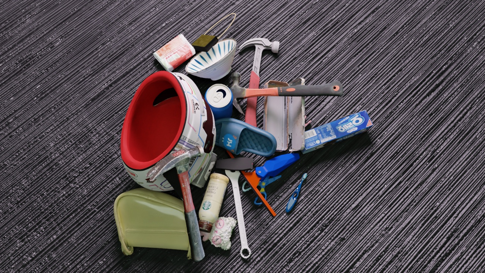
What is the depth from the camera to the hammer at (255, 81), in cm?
109.8
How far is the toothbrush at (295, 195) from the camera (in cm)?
103.2
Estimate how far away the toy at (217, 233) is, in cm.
98.6
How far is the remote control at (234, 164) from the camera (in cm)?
101.7
